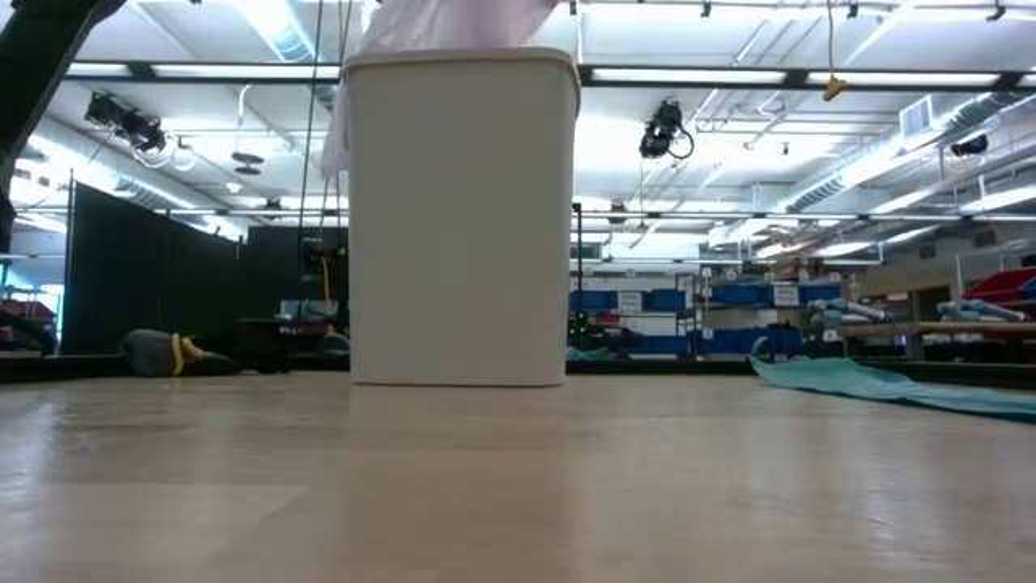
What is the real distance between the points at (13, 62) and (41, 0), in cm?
5.7
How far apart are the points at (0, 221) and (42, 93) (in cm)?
10.8
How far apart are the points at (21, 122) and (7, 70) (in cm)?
4.0
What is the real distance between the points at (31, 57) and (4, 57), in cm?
1.6
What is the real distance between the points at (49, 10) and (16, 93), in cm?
7.5
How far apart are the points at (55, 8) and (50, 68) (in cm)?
5.1
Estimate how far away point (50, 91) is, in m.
0.435
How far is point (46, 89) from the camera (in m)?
0.421
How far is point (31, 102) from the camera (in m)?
0.412
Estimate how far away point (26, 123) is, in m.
0.414
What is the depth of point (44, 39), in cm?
42.0
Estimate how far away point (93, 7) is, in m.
0.442
